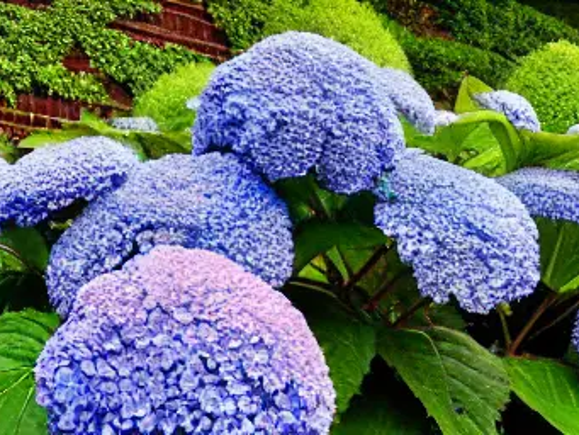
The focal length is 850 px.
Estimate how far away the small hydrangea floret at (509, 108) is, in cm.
163.0
